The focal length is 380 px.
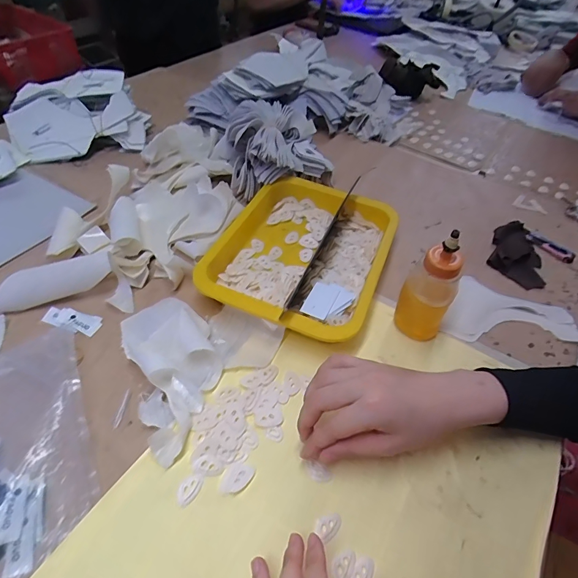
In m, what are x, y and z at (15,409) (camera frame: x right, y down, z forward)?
(-0.244, 0.108, 0.340)

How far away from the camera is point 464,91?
1022 mm

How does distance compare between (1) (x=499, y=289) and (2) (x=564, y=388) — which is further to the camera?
(1) (x=499, y=289)

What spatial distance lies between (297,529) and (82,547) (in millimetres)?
163

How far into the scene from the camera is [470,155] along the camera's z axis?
0.798 meters

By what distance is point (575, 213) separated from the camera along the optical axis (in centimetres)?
59.7

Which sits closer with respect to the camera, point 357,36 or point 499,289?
point 499,289

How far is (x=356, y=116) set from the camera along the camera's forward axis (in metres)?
0.748

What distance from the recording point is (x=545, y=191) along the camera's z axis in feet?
2.326

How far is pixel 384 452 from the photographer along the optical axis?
31.3 cm

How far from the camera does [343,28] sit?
126.7 cm

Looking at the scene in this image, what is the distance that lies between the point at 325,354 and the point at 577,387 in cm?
24.3

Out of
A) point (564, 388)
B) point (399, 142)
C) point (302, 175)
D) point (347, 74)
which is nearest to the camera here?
point (564, 388)

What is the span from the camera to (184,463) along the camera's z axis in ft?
1.093

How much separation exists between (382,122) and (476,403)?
2.084ft

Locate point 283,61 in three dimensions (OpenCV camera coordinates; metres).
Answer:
(-0.009, -0.409, 0.687)

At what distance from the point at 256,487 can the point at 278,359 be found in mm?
124

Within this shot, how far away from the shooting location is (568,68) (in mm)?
1088

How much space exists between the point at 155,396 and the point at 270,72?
565mm

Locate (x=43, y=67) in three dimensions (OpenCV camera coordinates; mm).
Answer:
(-1115, -1007, 1738)

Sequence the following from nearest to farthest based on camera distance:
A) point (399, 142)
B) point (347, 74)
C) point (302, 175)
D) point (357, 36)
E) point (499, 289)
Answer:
1. point (499, 289)
2. point (302, 175)
3. point (399, 142)
4. point (347, 74)
5. point (357, 36)

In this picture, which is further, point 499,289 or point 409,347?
point 499,289

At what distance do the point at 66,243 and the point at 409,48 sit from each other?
48.19 inches
